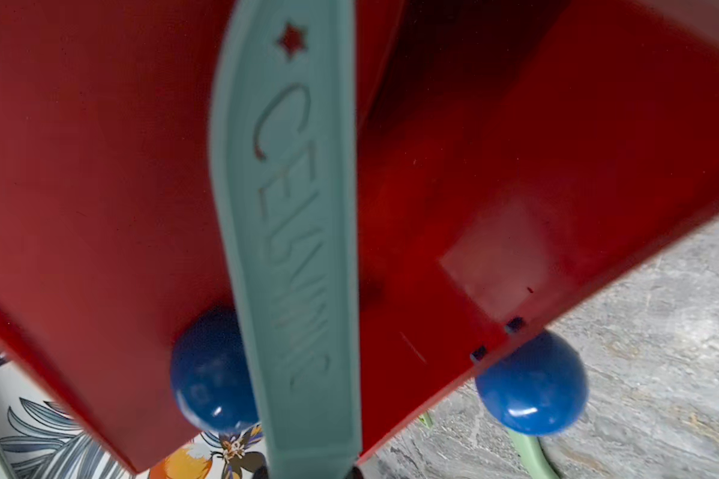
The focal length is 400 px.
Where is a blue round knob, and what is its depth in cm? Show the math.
Pixel: (534, 387)
Endpoints: (497, 418), (580, 361)
Apparent size = √((580 − 497)² + (418 − 361)²) = 101 px
Actual size ≈ 2.5 cm
Distance from the camera = focal length × actual size / apparent size = 400 × 2.5 / 101 = 9.9 cm
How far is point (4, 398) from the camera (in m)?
0.499
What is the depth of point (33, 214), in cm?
5.6
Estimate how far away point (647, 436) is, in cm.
21.8
